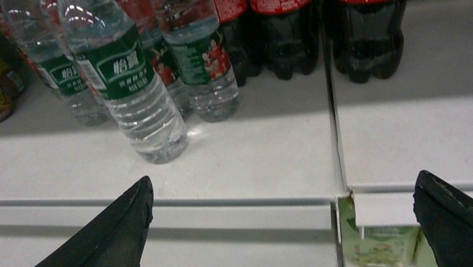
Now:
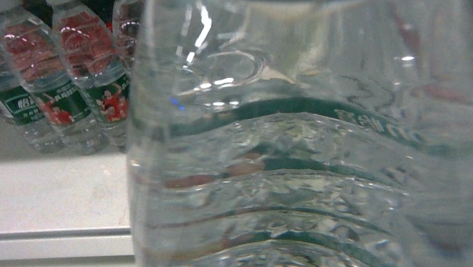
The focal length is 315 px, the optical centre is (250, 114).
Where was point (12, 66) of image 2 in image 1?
[53, 32]
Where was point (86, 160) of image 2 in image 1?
hidden
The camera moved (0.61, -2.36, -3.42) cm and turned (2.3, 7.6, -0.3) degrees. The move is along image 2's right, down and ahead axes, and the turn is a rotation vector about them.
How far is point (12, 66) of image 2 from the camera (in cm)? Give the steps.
Same point in image 1: (53, 32)
Lens distortion: small
Corrected for the turn = (53, 32) rotated by (-2.3, -7.6, 0.3) degrees = (-8, 37)
Disparity in y = 37 − 66 = -29 px
Pixels from centre = 37 − 114 = -77 px
Depth = (focal length × move down − pixels from centre × move ahead) / disparity = (315 × (-2.36) − (-77) × (-3.42)) / (-29) = (-743.4 − 263.34) / (-29) = -1006.74 / (-29) = 34.7 cm
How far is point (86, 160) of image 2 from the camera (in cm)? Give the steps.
Same point in image 1: hidden, so can't triangulate
Estimated depth ≈ 43.0 cm
